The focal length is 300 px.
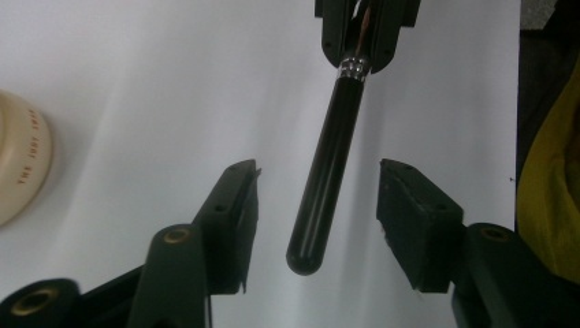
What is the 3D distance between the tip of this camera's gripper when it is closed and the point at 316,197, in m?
0.017

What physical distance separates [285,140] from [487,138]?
12.6 cm

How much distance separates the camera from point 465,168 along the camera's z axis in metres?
0.179

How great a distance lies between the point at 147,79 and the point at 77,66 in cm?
6.2

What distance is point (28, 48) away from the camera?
239mm

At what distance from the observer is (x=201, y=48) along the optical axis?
0.223 m

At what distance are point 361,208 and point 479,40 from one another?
0.472 ft

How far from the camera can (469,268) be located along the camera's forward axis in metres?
0.064

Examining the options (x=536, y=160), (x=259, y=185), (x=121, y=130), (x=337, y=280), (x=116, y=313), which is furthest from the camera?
(x=536, y=160)

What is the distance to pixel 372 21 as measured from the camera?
0.388ft

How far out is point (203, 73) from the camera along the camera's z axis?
21.7 centimetres

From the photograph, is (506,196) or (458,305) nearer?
(458,305)

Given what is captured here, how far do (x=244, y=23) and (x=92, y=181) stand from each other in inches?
6.19

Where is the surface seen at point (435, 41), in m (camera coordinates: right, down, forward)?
(0.102, -0.086, 0.206)

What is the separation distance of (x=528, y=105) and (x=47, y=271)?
15.32 inches

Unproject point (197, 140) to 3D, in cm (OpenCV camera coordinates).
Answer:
(-6.3, -1.6, 20.2)

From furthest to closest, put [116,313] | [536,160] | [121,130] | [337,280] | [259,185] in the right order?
[536,160]
[121,130]
[259,185]
[337,280]
[116,313]

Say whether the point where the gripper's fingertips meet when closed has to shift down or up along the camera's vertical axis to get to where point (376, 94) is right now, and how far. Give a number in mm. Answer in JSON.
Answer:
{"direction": "up", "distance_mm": 54}

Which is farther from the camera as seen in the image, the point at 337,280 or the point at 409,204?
the point at 337,280

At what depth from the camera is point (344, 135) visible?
10.6cm

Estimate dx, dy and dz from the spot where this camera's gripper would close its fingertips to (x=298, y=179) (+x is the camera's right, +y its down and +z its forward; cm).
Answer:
(-0.4, 0.3, 7.4)

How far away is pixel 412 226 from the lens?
7.8 centimetres

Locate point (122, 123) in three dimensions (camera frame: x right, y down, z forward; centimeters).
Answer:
(-12.0, -2.9, 21.1)

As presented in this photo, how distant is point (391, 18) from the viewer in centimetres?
11.0

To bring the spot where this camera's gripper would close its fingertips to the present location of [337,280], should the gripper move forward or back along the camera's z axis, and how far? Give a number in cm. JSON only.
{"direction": "forward", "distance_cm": 5.5}

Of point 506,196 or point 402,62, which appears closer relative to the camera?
point 506,196

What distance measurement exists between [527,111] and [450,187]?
15.1 centimetres
